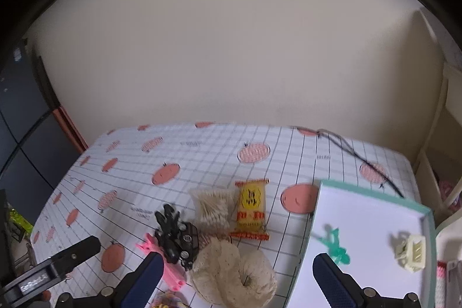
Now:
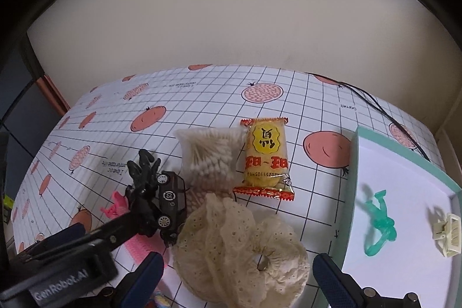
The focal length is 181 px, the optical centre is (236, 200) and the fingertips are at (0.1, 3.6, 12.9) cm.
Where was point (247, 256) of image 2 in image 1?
[234, 274]
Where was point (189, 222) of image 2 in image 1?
[200, 255]
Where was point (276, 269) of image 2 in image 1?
[255, 284]
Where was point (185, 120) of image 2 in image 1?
[195, 179]
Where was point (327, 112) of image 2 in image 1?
[304, 165]
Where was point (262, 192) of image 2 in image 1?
[247, 235]
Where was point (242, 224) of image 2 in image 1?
[231, 256]
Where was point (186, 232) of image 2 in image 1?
[198, 261]
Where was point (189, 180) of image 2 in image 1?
[200, 227]
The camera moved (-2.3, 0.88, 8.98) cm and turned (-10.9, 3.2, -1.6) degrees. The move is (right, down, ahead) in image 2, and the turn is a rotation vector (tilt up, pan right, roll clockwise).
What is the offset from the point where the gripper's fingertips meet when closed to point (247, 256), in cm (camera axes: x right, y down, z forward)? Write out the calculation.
Match in image 1: (234, 274)
Lens distortion: too large to triangulate
Depth ~ 11.6 cm
Right of the camera ~ 0.7 cm
Down from the camera ~ 3.8 cm
From the fingertips = (right, down, depth) - fingertips = (0.7, 3.8, 11.6) - (0.1, 3.6, 12.9) = (0.6, 0.2, -1.3) cm
Between the fingers? yes
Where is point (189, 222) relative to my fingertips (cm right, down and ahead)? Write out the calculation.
Match in image 1: (200, 255)
Lens distortion: small
Corrected for the turn = (200, 255) rotated by (10.9, -3.2, 1.6) degrees = (190, 218)
Parallax in y = 218 - 222 = -4 px, too small to triangulate
Depth ~ 15.3 cm
Right of the camera = (x - centre x) * depth / focal length = (189 - 236) * 15.3 / 181 = -4.0 cm
Down from the camera = (y - centre y) * depth / focal length = (222 - 200) * 15.3 / 181 = 1.9 cm
From the fingertips = (right, down, depth) - fingertips = (-4.0, 1.9, 15.3) - (0.1, 3.6, 12.9) = (-4.1, -1.7, 2.4) cm
Between the fingers? no
